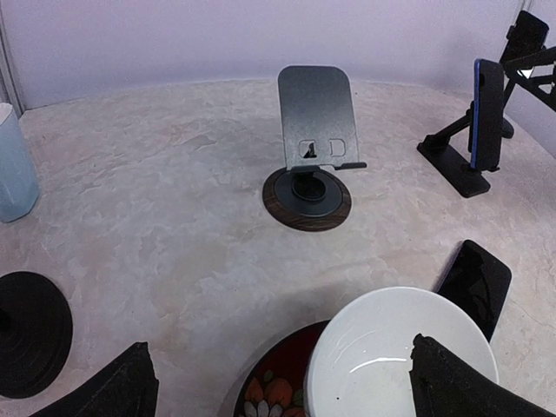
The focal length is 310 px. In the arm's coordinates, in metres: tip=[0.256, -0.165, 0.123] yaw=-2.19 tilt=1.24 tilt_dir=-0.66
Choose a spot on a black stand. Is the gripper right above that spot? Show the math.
Black stand: pixel (36, 316)
Where the gripper would land: (262, 404)
Gap right in the picture ≈ -0.183 m
Gap up in the picture ≈ 0.038 m
Picture right, in the arm's axes = (cos(yaw), sin(yaw)) = (cos(-2.19), sin(-2.19)) = (-0.580, -0.814)
Picture up, in the arm's axes = (-sin(yaw), cos(yaw)) = (0.814, -0.580)
Move = gap right × picture right + gap up × picture up = -0.183 × (-0.580, -0.814) + 0.038 × (0.814, -0.580) = (0.137, 0.127) m
New position = tip + move = (0.256, -0.165) + (0.137, 0.127) = (0.393, -0.038) m
Distance to move = √(0.137² + 0.127²) = 0.187 m
Lined up (within 0.02 m)? 0.187 ≥ 0.02, so no
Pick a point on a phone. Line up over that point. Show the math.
Phone: pixel (475, 282)
Where the gripper would land: (262, 404)
Gap right in the picture ≈ 0.205 m
Gap up in the picture ≈ 0.096 m
Picture right, in the arm's axes = (cos(yaw), sin(yaw)) = (cos(-2.19), sin(-2.19)) = (-0.580, -0.814)
Picture up, in the arm's axes = (-sin(yaw), cos(yaw)) = (0.814, -0.580)
Move = gap right × picture right + gap up × picture up = 0.205 × (-0.580, -0.814) + 0.096 × (0.814, -0.580) = (-0.041, -0.223) m
New position = tip + move = (0.256, -0.165) + (-0.041, -0.223) = (0.215, -0.388) m
Distance to move = √((-0.041)² + (-0.223)²) = 0.227 m
Lined up already (within 0.02 m)? 0.227 ≥ 0.02, so no
